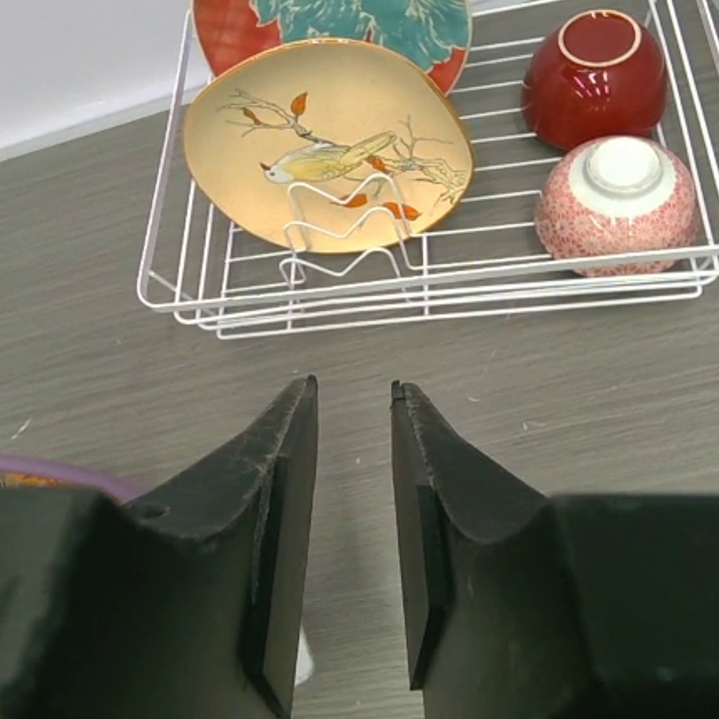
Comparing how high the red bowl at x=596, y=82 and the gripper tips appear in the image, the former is higher.
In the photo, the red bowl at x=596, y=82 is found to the right of the gripper.
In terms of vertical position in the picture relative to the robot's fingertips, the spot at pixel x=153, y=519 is further down.
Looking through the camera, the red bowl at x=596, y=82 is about 18.9 inches away.
